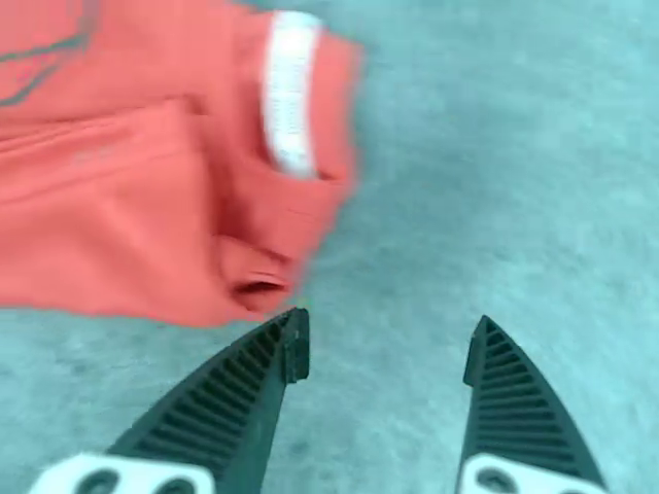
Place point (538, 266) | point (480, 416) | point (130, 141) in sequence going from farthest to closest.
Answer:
point (538, 266), point (130, 141), point (480, 416)

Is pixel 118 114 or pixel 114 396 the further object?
pixel 114 396

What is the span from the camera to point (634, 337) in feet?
0.769

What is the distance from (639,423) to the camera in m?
0.241

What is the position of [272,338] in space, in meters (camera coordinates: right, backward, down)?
(-0.017, -0.118, 0.023)

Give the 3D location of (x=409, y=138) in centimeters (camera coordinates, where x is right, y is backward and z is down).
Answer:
(3.0, -19.7, -4.6)

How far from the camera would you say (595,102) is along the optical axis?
214mm

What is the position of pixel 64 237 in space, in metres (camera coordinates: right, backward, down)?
(-0.091, -0.154, -0.003)

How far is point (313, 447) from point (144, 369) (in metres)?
0.079

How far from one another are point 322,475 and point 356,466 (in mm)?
16

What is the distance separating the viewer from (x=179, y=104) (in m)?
0.158

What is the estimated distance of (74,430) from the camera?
0.599ft

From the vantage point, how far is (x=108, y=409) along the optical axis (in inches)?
7.26

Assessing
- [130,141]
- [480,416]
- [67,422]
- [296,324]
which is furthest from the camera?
[67,422]

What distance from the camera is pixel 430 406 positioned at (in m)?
0.215

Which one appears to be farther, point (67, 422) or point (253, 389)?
point (67, 422)

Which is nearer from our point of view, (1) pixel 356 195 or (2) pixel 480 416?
(2) pixel 480 416

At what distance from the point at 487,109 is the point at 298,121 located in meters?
0.091

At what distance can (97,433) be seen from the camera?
7.26 inches

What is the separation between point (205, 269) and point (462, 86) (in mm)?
132

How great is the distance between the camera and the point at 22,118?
0.160 meters

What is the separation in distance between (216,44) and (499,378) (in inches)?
5.50

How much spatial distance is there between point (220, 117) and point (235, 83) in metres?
0.013
